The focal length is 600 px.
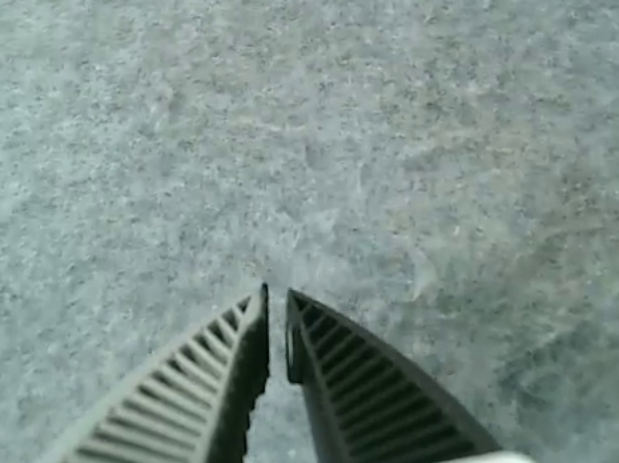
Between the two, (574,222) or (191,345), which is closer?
(191,345)

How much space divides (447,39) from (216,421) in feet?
0.627

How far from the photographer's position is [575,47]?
227 millimetres

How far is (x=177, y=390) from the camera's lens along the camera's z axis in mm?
99

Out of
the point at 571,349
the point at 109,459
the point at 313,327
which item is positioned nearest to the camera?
the point at 109,459

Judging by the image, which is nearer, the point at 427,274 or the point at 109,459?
the point at 109,459

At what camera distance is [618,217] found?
20.3 cm

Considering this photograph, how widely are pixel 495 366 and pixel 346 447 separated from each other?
0.118 m

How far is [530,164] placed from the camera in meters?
0.213

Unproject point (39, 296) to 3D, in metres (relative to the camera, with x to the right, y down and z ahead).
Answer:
(-0.097, 0.023, 0.223)

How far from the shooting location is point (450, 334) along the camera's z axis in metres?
0.197

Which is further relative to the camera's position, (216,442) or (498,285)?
(498,285)

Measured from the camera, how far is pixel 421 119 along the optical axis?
0.225m

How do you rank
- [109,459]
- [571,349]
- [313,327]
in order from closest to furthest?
[109,459], [313,327], [571,349]

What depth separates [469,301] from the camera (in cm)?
20.0

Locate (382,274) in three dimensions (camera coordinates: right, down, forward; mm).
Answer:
(25, 15, 207)

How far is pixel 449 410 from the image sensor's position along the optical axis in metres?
0.093

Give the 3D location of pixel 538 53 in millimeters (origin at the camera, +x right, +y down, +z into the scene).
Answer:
(89, -69, 228)

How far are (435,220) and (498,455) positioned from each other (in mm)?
136

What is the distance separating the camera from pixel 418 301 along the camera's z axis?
0.663ft

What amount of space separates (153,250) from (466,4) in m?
0.158

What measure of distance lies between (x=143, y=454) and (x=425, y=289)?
13.3 cm

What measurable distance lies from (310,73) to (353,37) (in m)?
0.024
